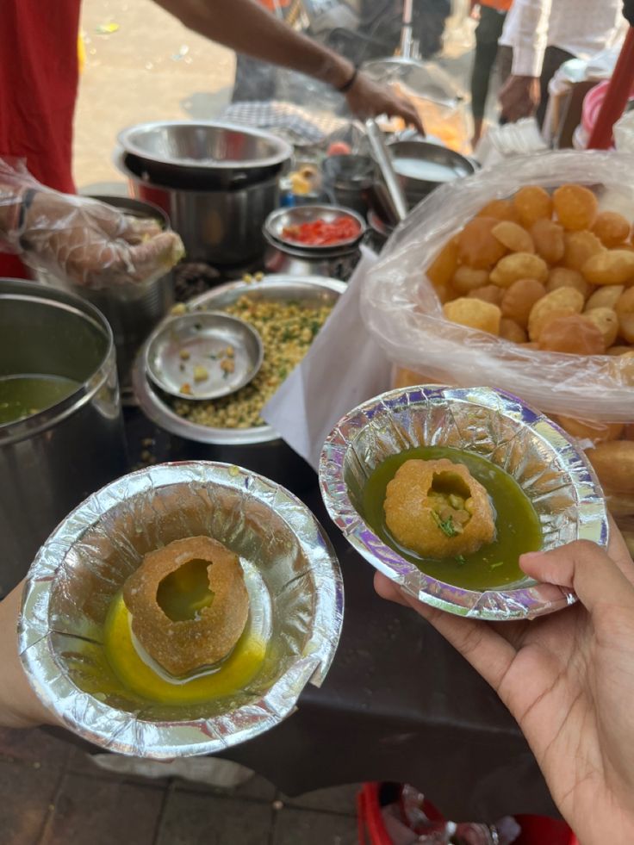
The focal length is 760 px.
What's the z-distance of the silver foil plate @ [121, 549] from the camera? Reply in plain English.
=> The camera is separated from the silver foil plate @ [121, 549] by 31.0 cm.
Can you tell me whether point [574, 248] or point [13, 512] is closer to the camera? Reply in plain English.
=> Between point [13, 512] and point [574, 248], the nearer to the camera turns out to be point [13, 512].
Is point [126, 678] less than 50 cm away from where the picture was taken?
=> Yes.
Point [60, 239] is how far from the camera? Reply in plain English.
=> Looking through the camera, point [60, 239] is about 40.0 cm away.
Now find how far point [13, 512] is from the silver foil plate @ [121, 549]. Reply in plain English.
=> The direct distance between the silver foil plate @ [121, 549] and point [13, 512] works out to 7.3 cm.
